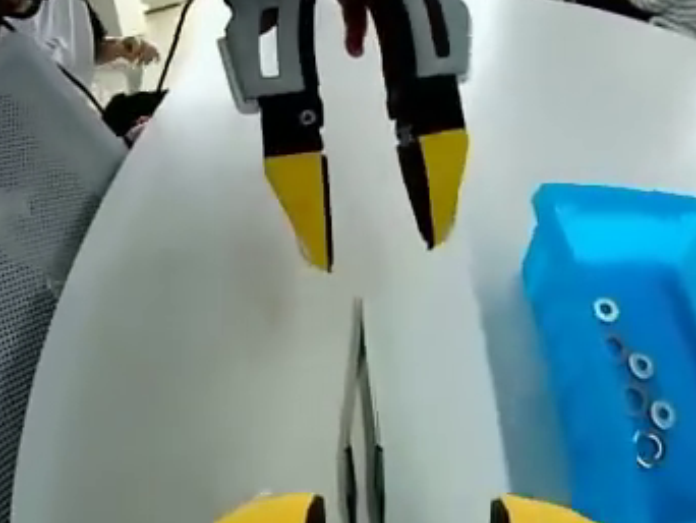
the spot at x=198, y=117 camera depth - 0.35 metres.
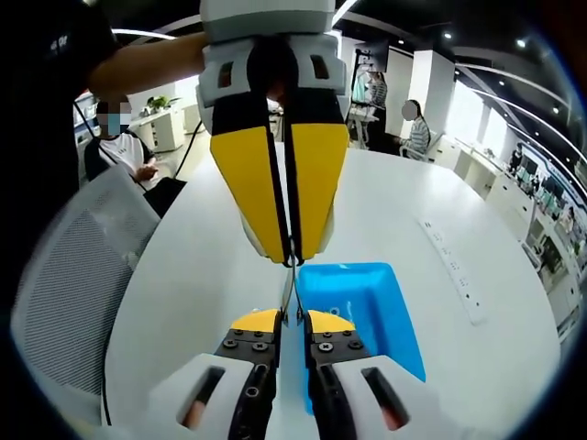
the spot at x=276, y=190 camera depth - 0.06 metres.
